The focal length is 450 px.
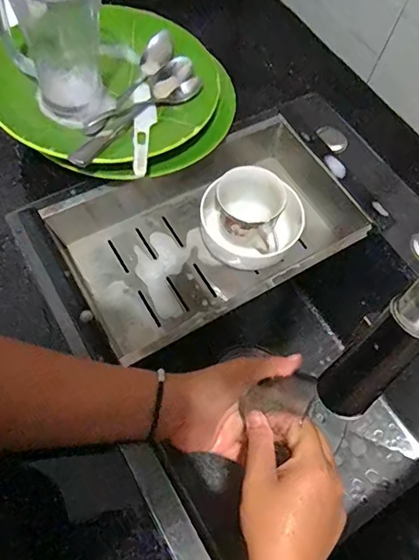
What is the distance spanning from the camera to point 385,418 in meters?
0.618

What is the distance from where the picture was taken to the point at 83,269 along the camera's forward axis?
0.505 m

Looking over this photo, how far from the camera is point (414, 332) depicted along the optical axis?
0.226 metres

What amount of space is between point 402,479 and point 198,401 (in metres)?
0.387

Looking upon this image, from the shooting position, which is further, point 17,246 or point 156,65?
point 156,65

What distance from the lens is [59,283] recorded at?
44.5 cm

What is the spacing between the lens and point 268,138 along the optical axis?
57.7 centimetres

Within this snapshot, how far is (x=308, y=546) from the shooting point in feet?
1.007

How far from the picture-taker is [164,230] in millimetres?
544

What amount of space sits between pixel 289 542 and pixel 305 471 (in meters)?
0.047

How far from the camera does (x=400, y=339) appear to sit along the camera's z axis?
0.781 ft

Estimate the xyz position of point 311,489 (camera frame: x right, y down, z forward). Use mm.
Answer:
(72, 147, 315)

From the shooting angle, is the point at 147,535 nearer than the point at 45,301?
Yes

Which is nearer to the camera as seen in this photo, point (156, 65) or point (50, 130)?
point (50, 130)

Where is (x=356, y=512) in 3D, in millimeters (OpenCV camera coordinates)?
(189, 299, 577)

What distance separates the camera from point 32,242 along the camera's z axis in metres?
0.465

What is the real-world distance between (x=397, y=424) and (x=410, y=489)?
81 mm

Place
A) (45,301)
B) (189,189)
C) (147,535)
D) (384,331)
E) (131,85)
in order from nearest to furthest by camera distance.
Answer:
1. (384,331)
2. (147,535)
3. (45,301)
4. (131,85)
5. (189,189)

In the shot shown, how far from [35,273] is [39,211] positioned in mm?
68

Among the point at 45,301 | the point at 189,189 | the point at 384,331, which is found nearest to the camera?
the point at 384,331

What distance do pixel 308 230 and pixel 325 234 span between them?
2.2 cm

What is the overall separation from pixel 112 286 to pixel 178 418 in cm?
19.1

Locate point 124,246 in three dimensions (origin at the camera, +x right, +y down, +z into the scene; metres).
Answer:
(-0.101, -0.040, 0.529)
